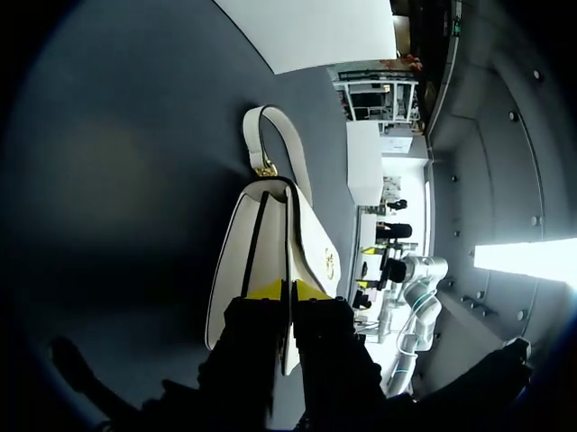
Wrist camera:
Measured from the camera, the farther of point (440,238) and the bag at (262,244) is point (440,238).
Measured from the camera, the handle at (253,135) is 0.15 metres away.
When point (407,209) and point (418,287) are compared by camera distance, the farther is point (407,209).
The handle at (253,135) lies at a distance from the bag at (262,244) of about 0.09 metres.
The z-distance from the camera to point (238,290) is 0.12 metres.
